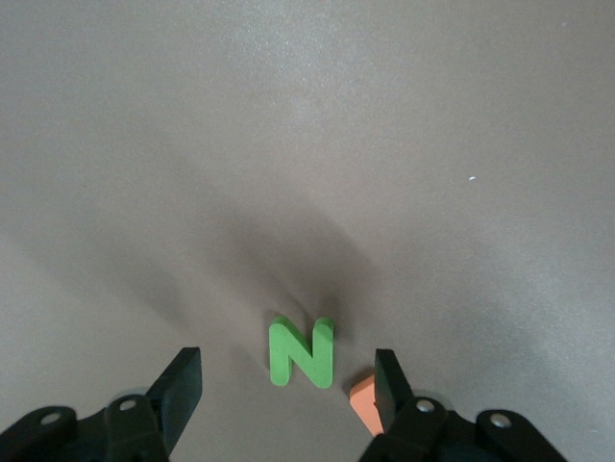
From the camera, how far is the point at x=395, y=202?
A: 8.5 cm
B: 16.5 cm
B
is the point at x=108, y=148 further away than 9 cm from cam
A: Yes
B: No
A
If you measured straight from the point at x=395, y=202 to the point at x=417, y=427 with a ruler, what would you get?
A: 5.4 cm
B: 9.3 cm
B
In terms of distance to the camera, which is greater: the point at x=20, y=219 or the point at x=417, y=427?
A: the point at x=20, y=219
B: the point at x=417, y=427
A
For this image, determine the depth of the point at x=245, y=295.
A: 34.3 cm
B: 18.0 cm
C: 65.5 cm
D: 9.4 cm
B
